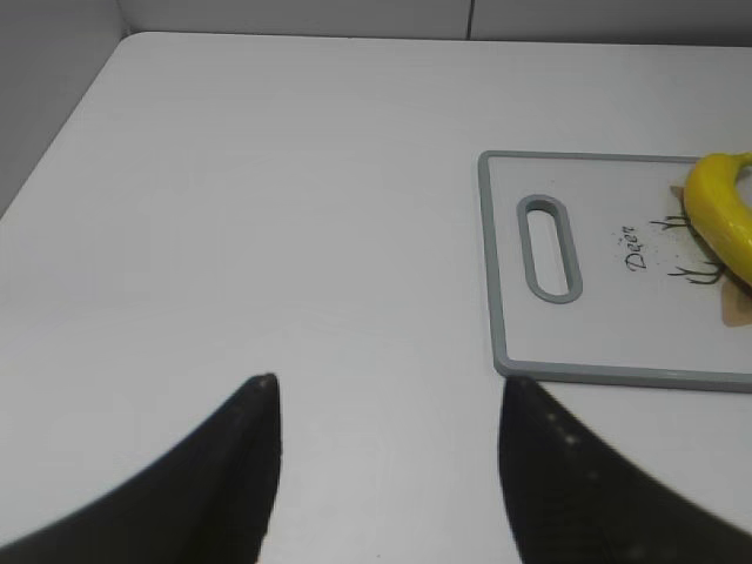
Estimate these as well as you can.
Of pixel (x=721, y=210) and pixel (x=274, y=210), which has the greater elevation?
Pixel (x=721, y=210)
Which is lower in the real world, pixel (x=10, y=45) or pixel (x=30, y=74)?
Pixel (x=30, y=74)
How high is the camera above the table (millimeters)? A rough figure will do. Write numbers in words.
Three hundred thirty-nine millimetres
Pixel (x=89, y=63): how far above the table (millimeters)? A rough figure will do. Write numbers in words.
Sixteen millimetres
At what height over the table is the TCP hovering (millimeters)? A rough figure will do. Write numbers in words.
Two hundred twenty-six millimetres
